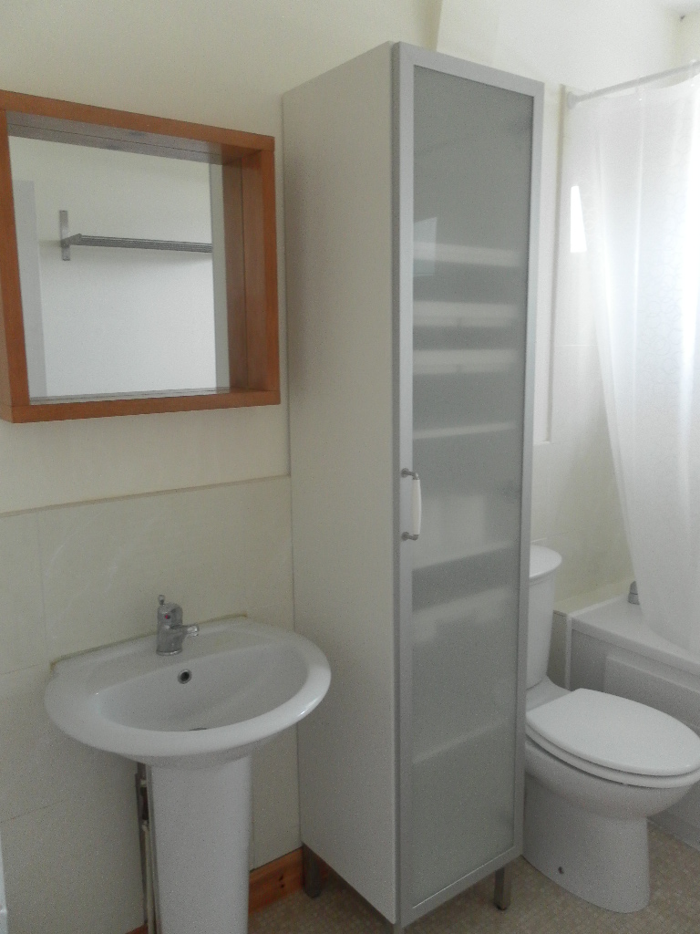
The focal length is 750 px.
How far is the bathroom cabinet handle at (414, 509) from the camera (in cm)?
147.4
